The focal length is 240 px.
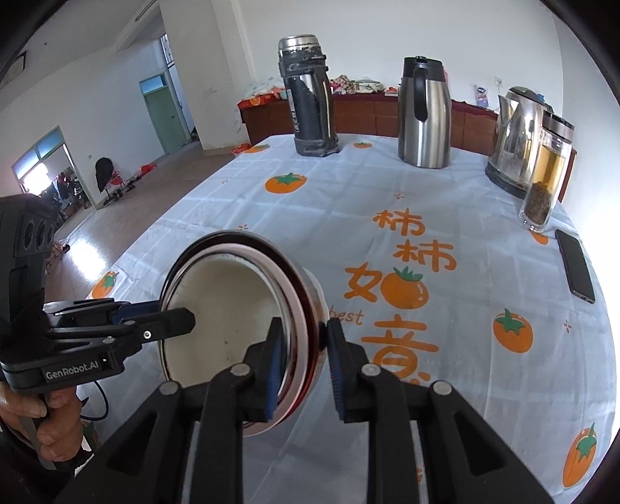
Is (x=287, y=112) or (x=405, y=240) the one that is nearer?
(x=405, y=240)

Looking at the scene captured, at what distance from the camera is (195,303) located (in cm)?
15.0

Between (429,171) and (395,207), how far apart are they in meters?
0.181

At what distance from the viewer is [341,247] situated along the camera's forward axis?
315mm

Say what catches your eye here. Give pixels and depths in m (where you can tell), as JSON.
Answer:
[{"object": "bowl", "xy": [224, 310], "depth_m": 0.149}, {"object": "phone", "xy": [575, 266]}]

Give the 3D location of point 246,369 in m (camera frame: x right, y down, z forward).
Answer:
(-0.020, 0.037, 0.077)

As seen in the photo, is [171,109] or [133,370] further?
[171,109]

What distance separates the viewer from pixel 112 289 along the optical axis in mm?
351

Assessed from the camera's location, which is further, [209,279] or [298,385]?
[209,279]

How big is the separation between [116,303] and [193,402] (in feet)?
0.470

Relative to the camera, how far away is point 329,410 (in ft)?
0.587

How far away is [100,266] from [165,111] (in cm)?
455.2

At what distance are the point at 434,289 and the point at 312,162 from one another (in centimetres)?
42.4

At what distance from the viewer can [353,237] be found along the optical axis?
0.326 meters

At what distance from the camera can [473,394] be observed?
15.3 centimetres

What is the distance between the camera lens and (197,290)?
0.149 meters

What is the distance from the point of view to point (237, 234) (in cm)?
13.2

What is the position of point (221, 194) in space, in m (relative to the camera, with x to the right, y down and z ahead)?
(-0.187, -0.161, 0.504)
